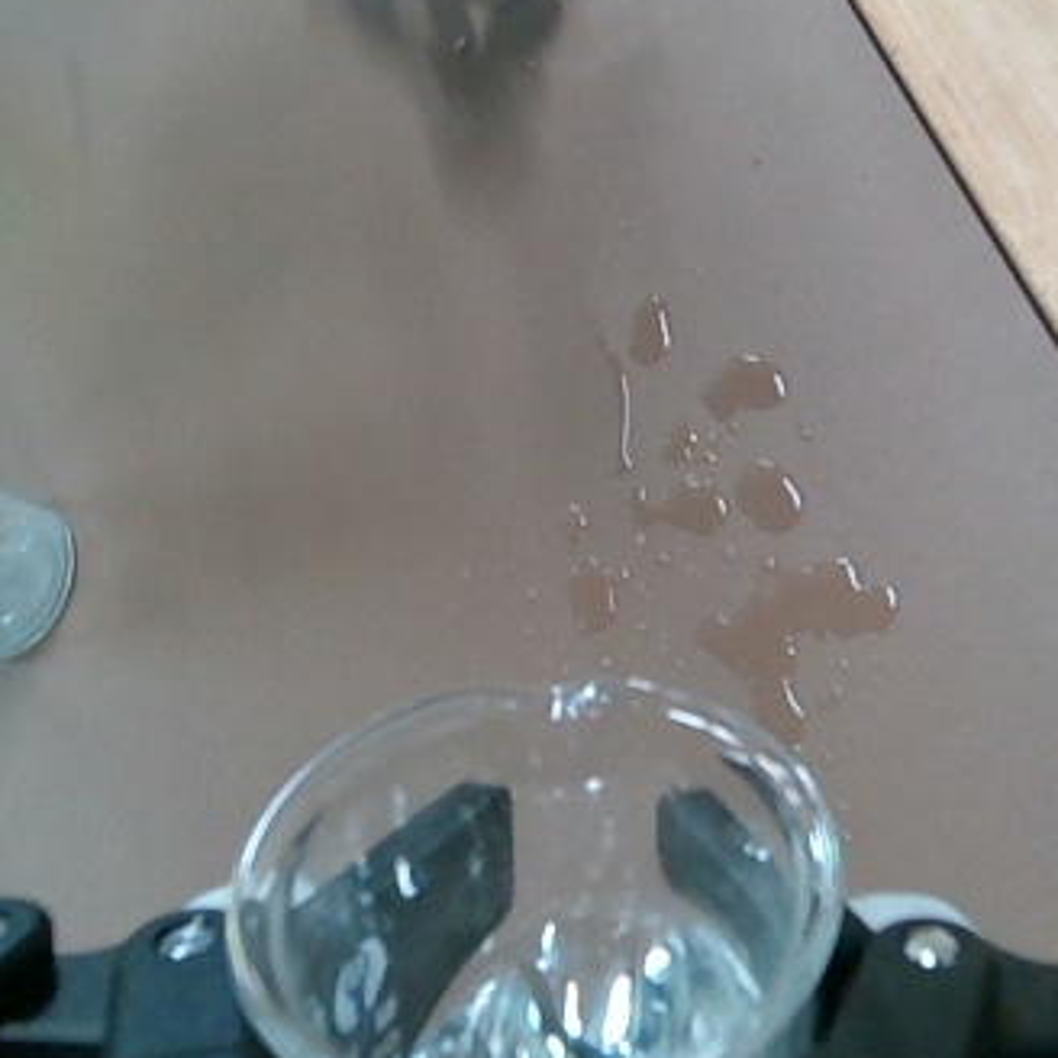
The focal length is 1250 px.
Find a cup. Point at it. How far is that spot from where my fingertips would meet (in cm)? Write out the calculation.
Where the fingertips would meet: at (596, 831), depth ≈ 16.4 cm
Cup: at (537, 917), depth ≈ 14.5 cm
Ahead = object depth - fingertip depth = 14.5 - 16.4 = -1.9 cm
Right of the fingertips ≈ -0.6 cm
Down from the fingertips ≈ 0.3 cm
Straight-line distance = sqrt(ahead^2 + right^2 + down^2) = sqrt((-1.9)^2 + (-0.6)^2 + 0.3^2) = 2.0 cm
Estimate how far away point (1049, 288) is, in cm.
39.4
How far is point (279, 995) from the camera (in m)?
0.097
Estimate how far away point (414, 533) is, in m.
0.482
